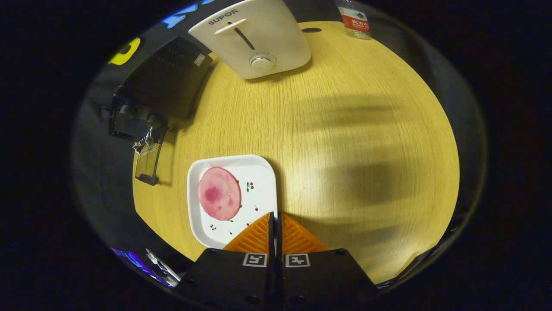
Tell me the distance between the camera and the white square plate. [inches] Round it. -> 6
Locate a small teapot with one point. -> Not in view.
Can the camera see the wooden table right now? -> Yes.
